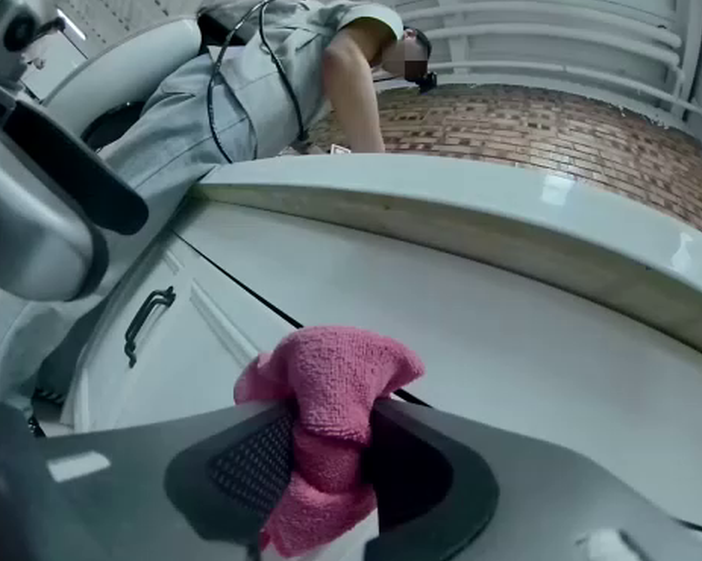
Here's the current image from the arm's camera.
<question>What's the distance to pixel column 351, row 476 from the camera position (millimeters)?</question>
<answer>Somewhere near 83 mm.</answer>
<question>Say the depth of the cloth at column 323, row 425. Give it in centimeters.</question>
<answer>8.3 cm.</answer>
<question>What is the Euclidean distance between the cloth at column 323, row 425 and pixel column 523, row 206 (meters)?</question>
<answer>Around 0.151 m, point to point.</answer>
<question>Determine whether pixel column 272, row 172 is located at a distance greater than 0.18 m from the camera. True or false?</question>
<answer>true</answer>
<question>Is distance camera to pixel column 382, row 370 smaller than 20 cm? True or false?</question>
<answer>true</answer>
